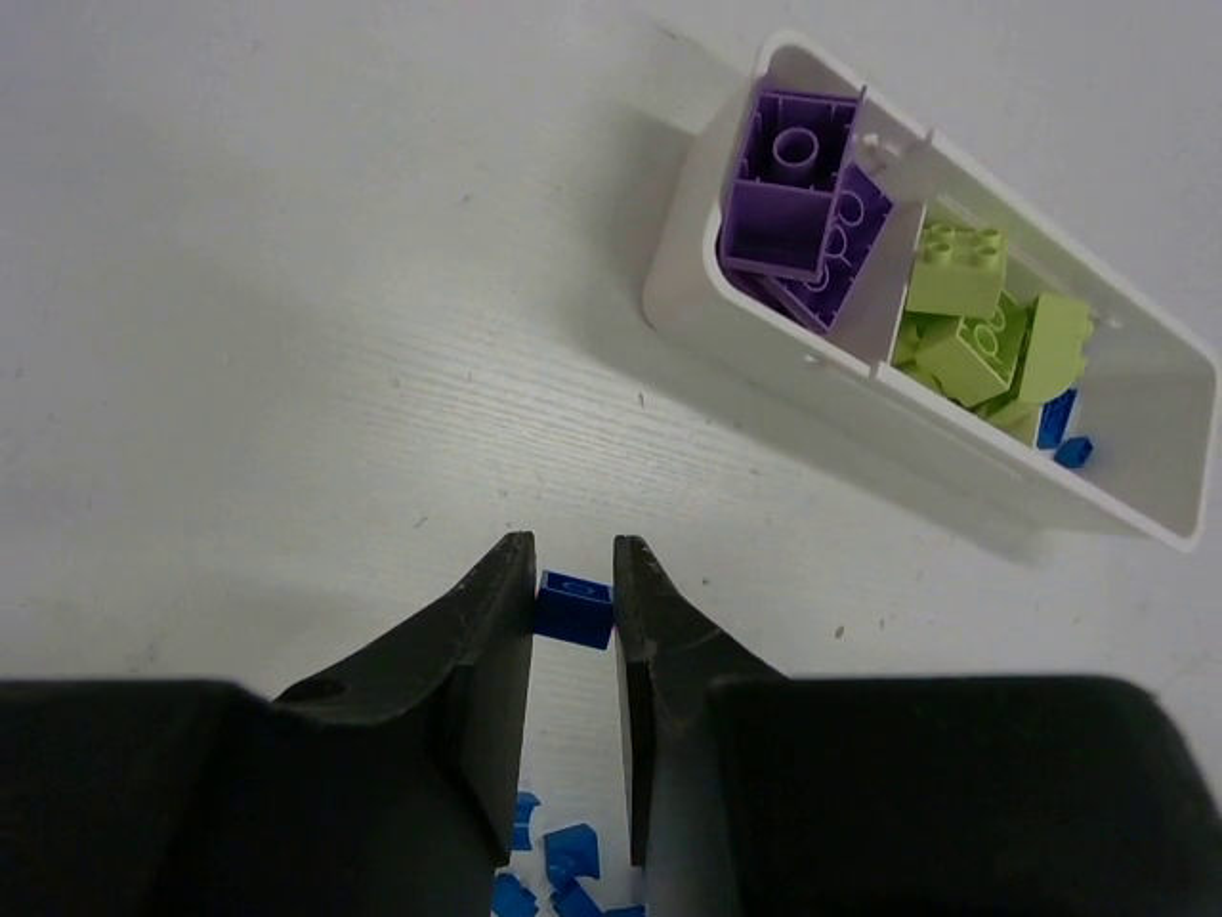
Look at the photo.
**Question:** Sorting objects by depth in ascending order, with depth measured from the camera, which comes last, the tiny blue plastic brick near (1075,449) or the small blue brick near (575,612)? Format: JSON
**Answer:** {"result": "the tiny blue plastic brick"}

**Question:** From this camera angle, which side of the tiny blue plastic brick near (1075,449) should you avoid searching to find the small blue brick near (575,612): left or right? Format: JSON
**Answer:** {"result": "right"}

**Question:** Suppose you list the objects from nearest to farthest relative to the camera. Is the small blue brick near (575,612) listed earlier than the yellow-green brick near (957,277)? Format: JSON
**Answer:** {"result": "yes"}

**Question:** Would sliding the yellow-green brick near (957,277) a little leftward in the image bring it nearer to the small blue brick near (575,612)? Format: JSON
**Answer:** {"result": "yes"}

**Question:** If you index the photo as a matrix with rows counted from the top, does the tiny blue plastic brick near (1075,449) sit in a later row than the yellow-green brick near (957,277)? Format: JSON
**Answer:** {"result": "yes"}

**Question:** To slip past the yellow-green brick near (957,277) without contact, should the gripper travel along the right or left part of the frame? Format: JSON
**Answer:** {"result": "left"}

